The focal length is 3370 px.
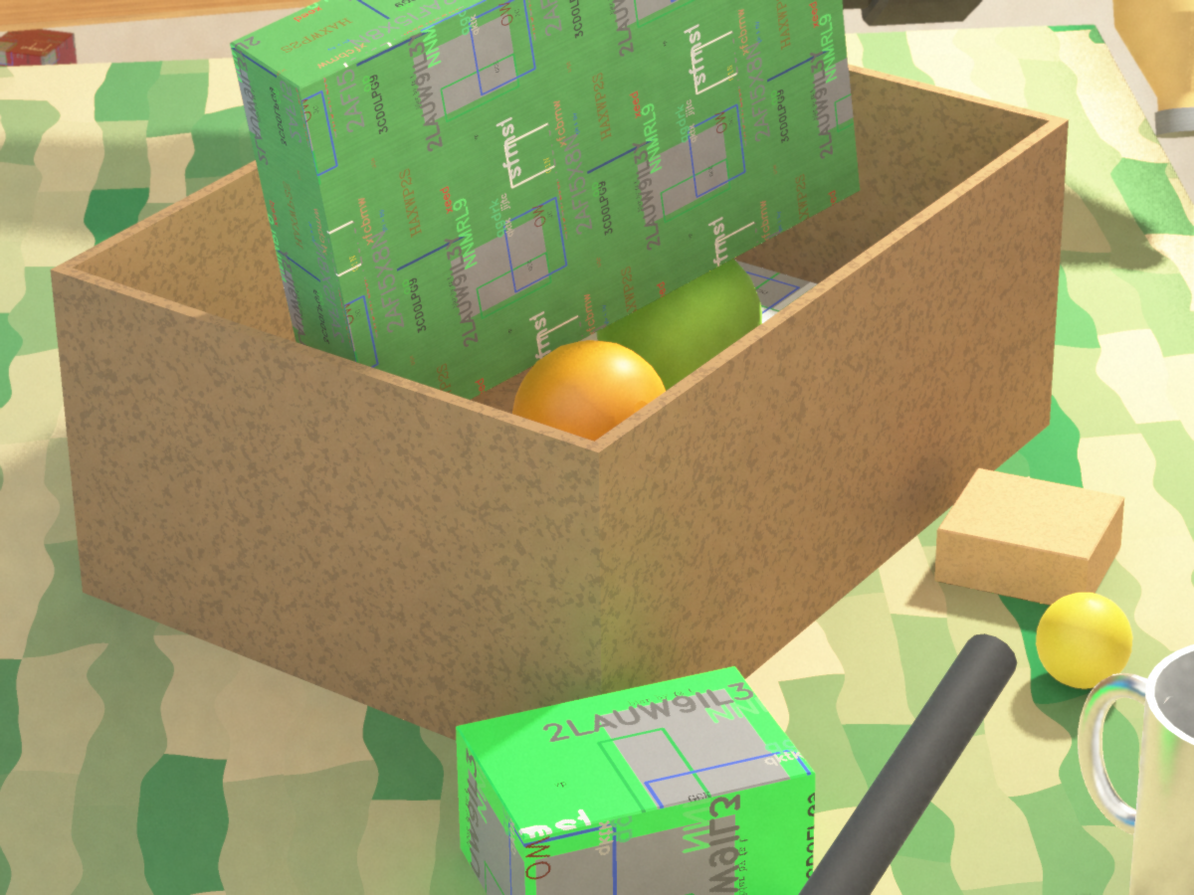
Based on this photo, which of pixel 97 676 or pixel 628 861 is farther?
pixel 97 676

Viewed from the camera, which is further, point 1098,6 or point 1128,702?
point 1098,6

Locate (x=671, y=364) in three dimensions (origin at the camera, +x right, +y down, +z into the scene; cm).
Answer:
(3.5, -3.9, 158.0)

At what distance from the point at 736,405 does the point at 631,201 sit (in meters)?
0.128

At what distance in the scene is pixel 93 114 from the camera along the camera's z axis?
6.834 ft

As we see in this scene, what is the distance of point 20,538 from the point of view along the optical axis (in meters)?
1.636

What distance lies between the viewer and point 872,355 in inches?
60.46

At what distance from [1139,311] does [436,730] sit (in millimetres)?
544

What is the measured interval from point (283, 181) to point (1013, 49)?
2.751 ft

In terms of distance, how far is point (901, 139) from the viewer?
169.7cm

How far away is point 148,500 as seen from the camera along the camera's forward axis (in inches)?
60.43

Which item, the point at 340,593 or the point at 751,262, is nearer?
the point at 340,593

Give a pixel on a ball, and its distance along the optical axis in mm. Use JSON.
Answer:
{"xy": [1084, 639], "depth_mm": 1485}

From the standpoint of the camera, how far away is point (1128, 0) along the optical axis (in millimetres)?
1853

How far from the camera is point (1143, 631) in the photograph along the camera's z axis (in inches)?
61.08

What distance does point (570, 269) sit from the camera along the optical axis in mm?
1515

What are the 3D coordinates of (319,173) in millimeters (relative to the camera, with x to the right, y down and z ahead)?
(-116, -114, 1404)

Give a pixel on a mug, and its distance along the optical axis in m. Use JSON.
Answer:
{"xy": [1159, 773], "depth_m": 1.304}

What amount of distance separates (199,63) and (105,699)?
736 millimetres
